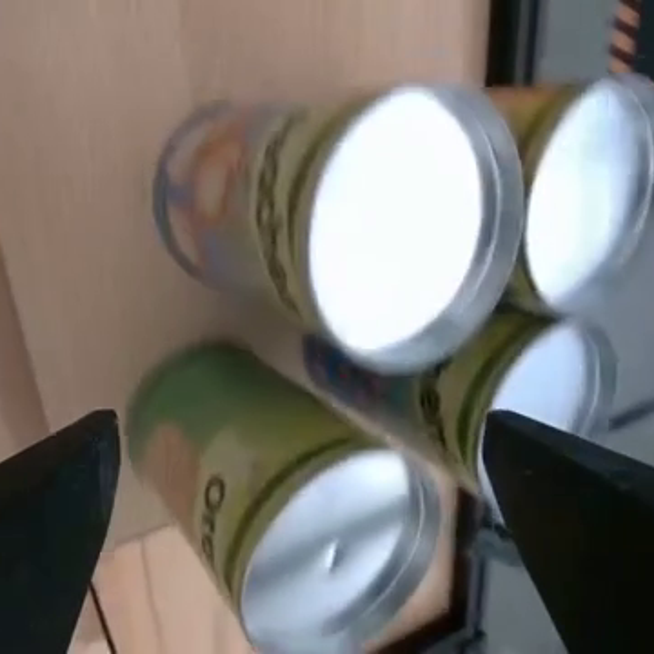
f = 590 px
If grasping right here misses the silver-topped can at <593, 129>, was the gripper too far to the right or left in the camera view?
left
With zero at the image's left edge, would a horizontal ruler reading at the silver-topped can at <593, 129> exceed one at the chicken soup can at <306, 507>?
yes
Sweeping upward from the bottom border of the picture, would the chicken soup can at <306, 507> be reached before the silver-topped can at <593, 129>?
yes
